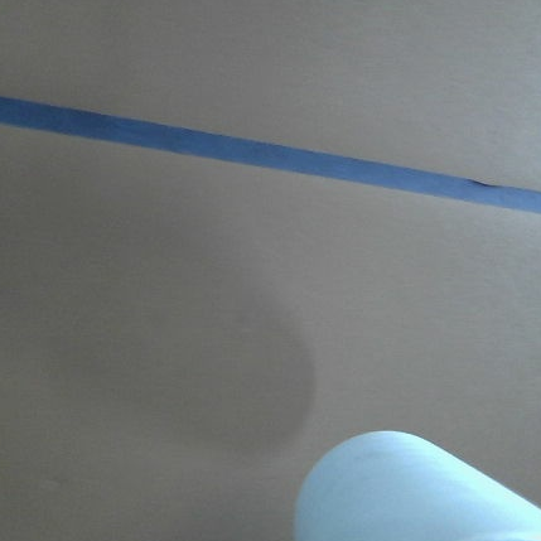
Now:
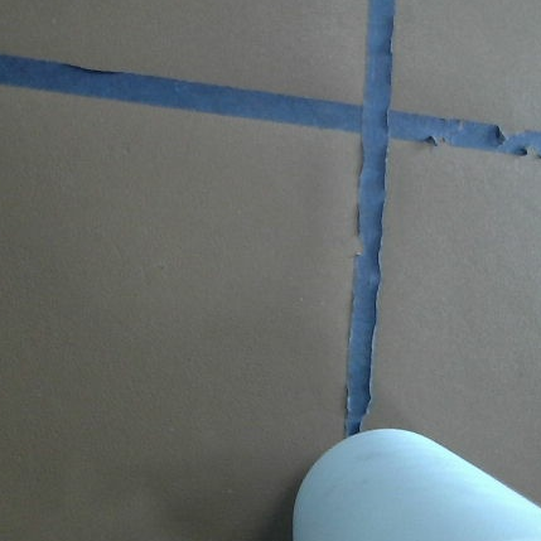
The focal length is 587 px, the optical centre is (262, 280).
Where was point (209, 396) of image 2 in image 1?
[539, 412]
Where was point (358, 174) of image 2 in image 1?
out of view
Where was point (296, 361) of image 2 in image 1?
out of view
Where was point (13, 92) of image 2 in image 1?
[437, 200]
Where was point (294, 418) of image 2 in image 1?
out of view
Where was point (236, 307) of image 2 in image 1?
out of view
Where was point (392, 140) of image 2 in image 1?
out of view
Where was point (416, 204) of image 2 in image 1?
out of view
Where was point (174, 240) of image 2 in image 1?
[527, 306]
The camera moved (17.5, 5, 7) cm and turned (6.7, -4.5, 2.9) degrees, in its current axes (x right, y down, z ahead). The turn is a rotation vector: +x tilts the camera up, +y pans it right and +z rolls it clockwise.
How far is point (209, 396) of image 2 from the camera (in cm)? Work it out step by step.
Match in image 1: (539, 412)
Lens distortion: small
Without the rotation = (539, 412) rotated by (-6.7, 4.5, -2.9) degrees = (617, 477)
Shift in x = 617 - 209 = 408 px
Pixels from centre = 617 - 262 = 355 px
Depth = (focal length · move right - pixels from centre · move ahead) / shift = (587 · 17.5 - 355 · 7) / 408 = (10272.5 - 2485) / 408 = 7787.5 / 408 = 19.1 cm
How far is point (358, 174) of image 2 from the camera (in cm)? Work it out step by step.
Match in image 1: out of view, so can't triangulate
Estimated depth ≈ 20.4 cm
